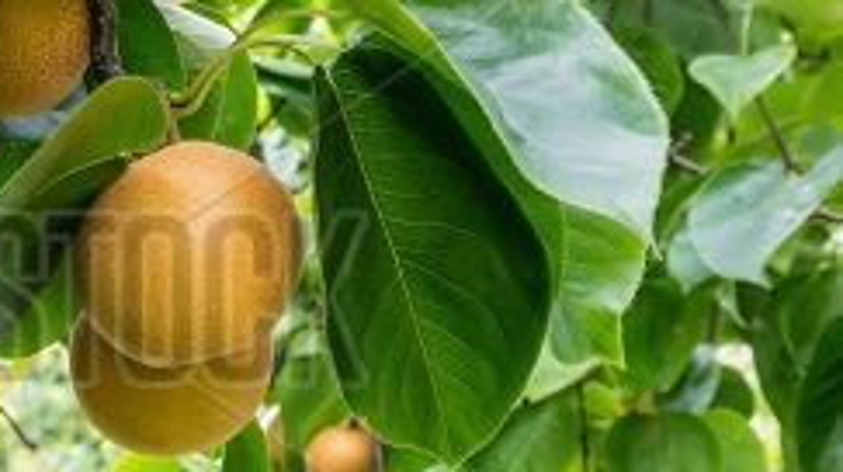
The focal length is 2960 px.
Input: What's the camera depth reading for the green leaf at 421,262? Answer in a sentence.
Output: It's about 106.3 centimeters away.
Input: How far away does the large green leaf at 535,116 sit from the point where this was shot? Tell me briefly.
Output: 96.9 centimeters, roughly.
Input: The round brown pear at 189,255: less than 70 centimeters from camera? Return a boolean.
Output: false
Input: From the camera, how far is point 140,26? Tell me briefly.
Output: About 115.0 centimeters from the camera.
